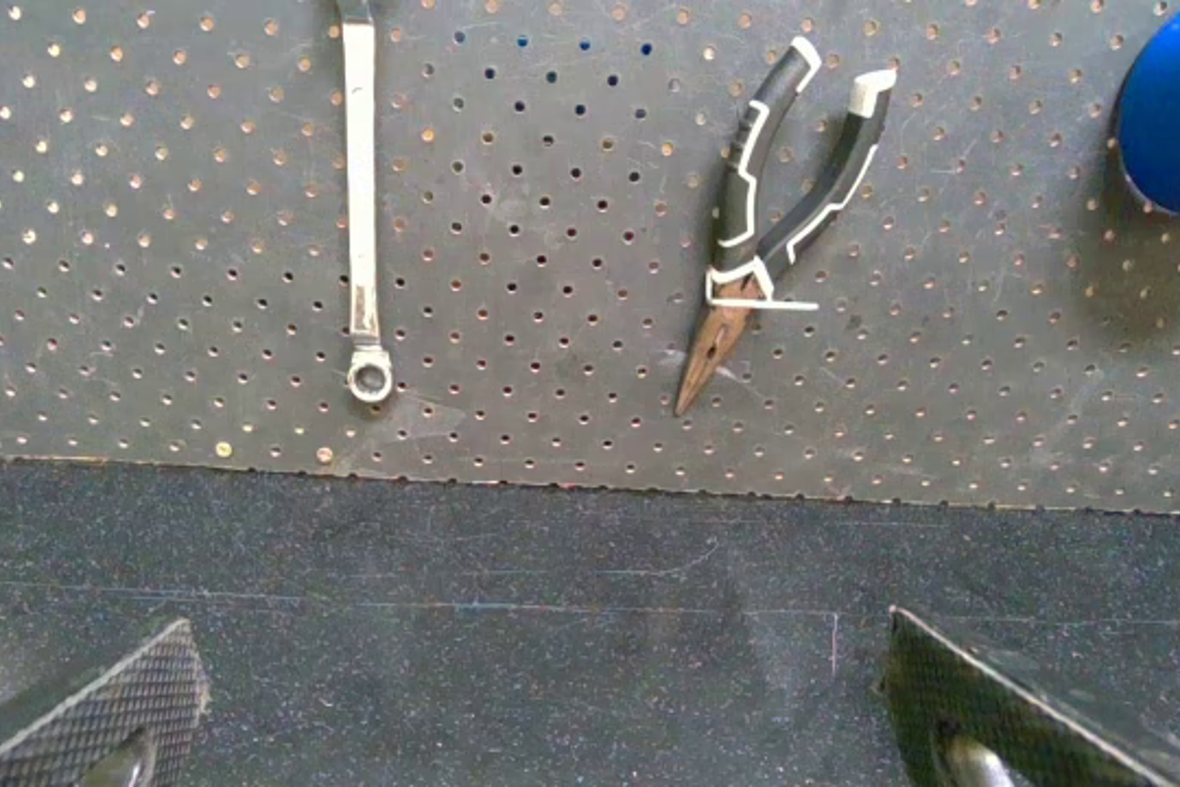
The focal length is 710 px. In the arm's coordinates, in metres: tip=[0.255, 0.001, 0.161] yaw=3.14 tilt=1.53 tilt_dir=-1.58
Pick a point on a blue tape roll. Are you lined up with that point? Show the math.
Blue tape roll: at (1178, 106)
Going straight down, the gripper lands: below the picture
Gap right in the picture ~ 0.243 m
Gap up in the picture ~ 0.252 m
Picture right, in the arm's axes = (cos(yaw), sin(yaw)) = (cos(3.14), sin(3.14)) = (-1.000, 0.002)
Picture up, in the arm's axes = (-sin(yaw), cos(yaw)) = (-0.002, -1.000)
Move = gap right * picture right + gap up * picture up = 0.243 * (-1.000, 0.002) + 0.252 * (-0.002, -1.000) = (-0.244, -0.252) m
Goal = tip + move = (0.255, 0.001) + (-0.244, -0.252) = (0.011, -0.251) m
Length of the move = sqrt((-0.244)**2 + (-0.252)**2) = 0.351 m
Lined up (within 0.02 m)? 0.351 >= 0.02, so no
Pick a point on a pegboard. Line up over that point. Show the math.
Pegboard: at (95, 145)
Going straight down, the gripper lands: below the picture
Gap right in the picture ~ -0.205 m
Gap up in the picture ~ 0.242 m
Picture right, in the arm's axes = (cos(yaw), sin(yaw)) = (cos(3.14), sin(3.14)) = (-1.000, 0.002)
Picture up, in the arm's axes = (-sin(yaw), cos(yaw)) = (-0.002, -1.000)
Move = gap right * picture right + gap up * picture up = -0.205 * (-1.000, 0.002) + 0.242 * (-0.002, -1.000) = (0.205, -0.242) m
Goal = tip + move = (0.255, 0.001) + (0.205, -0.242) = (0.460, -0.241) m
Length of the move = sqrt(0.205**2 + (-0.242)**2) = 0.317 m
Lined up before moving (within 0.02 m)? 0.317 >= 0.02, so no
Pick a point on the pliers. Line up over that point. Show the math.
Pliers: at (754, 261)
Going straight down, the gripper lands: below the picture
Gap right in the picture ~ 0.088 m
Gap up in the picture ~ 0.245 m
Picture right, in the arm's axes = (cos(yaw), sin(yaw)) = (cos(3.14), sin(3.14)) = (-1.000, 0.002)
Picture up, in the arm's axes = (-sin(yaw), cos(yaw)) = (-0.002, -1.000)
Move = gap right * picture right + gap up * picture up = 0.088 * (-1.000, 0.002) + 0.245 * (-0.002, -1.000) = (-0.088, -0.245) m
Goal = tip + move = (0.255, 0.001) + (-0.088, -0.245) = (0.167, -0.244) m
Length of the move = sqrt((-0.088)**2 + (-0.245)**2) = 0.260 m
Lined up before moving (within 0.02 m)? 0.260 >= 0.02, so no
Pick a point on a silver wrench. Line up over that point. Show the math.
Silver wrench: at (372, 370)
Going straight down, the gripper lands: below the picture
Gap right in the picture ~ -0.084 m
Gap up in the picture ~ 0.237 m
Picture right, in the arm's axes = (cos(yaw), sin(yaw)) = (cos(3.14), sin(3.14)) = (-1.000, 0.002)
Picture up, in the arm's axes = (-sin(yaw), cos(yaw)) = (-0.002, -1.000)
Move = gap right * picture right + gap up * picture up = -0.084 * (-1.000, 0.002) + 0.237 * (-0.002, -1.000) = (0.084, -0.237) m
Goal = tip + move = (0.255, 0.001) + (0.084, -0.237) = (0.339, -0.236) m
Length of the move = sqrt(0.084**2 + (-0.237)**2) = 0.251 m
Lined up before moving (within 0.02 m)? 0.251 >= 0.02, so no
